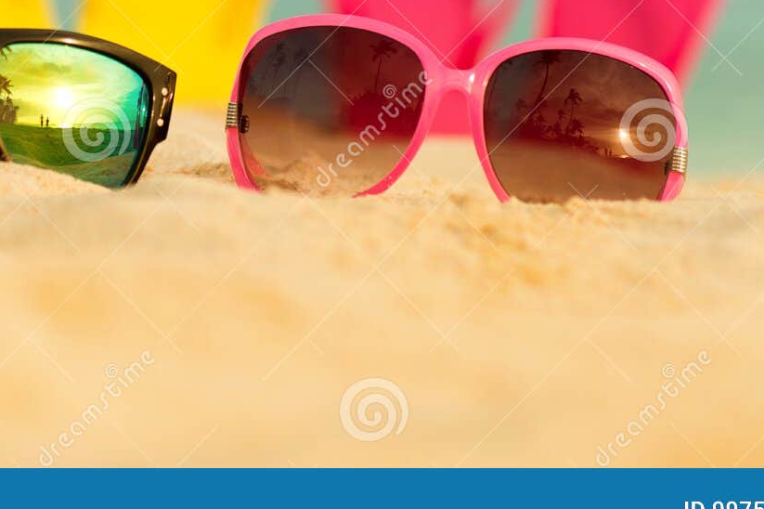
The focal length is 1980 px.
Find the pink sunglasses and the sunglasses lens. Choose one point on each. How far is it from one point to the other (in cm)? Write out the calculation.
Pink sunglasses: pixel (399, 91), depth: about 65.6 cm
Sunglasses lens: pixel (577, 127), depth: about 64.4 cm
Difference across the image: about 5.8 cm
Depth difference = 65.6 - 64.4 = 1.2 cm
Total distance = sqrt(difference across the image^2 + depth difference^2) = sqrt(5.8^2 + 1.2^2) = 5.9 cm
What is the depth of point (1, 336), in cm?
50.1
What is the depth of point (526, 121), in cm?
64.7
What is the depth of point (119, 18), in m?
0.899
